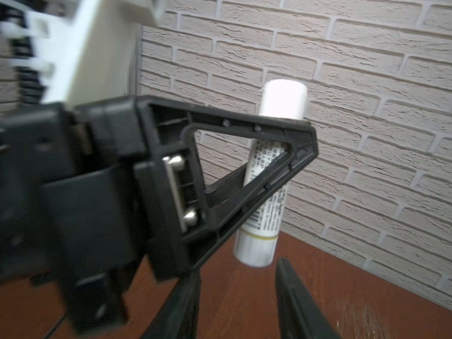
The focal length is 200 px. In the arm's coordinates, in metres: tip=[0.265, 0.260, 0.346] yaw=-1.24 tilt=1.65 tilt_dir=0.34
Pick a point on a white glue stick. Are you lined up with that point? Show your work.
White glue stick: at (284, 98)
Going straight down, the gripper lands at: (234, 270)
Gap right in the picture ~ 0.013 m
Gap up in the picture ~ 0.035 m
Picture right, in the arm's axes = (cos(yaw), sin(yaw)) = (cos(-1.24), sin(-1.24)) = (0.325, -0.946)
Picture up, in the arm's axes = (-sin(yaw), cos(yaw)) = (0.946, 0.325)
Move = gap right * picture right + gap up * picture up = 0.013 * (0.325, -0.946) + 0.035 * (0.946, 0.325) = (0.037, -0.001) m
Target = tip + move = (0.265, 0.260) + (0.037, -0.001) = (0.302, 0.259) m
Distance to move = sqrt(0.037**2 + (-0.001)**2) = 0.037 m
Lined up (within 0.02 m)? 0.037 >= 0.02, so no
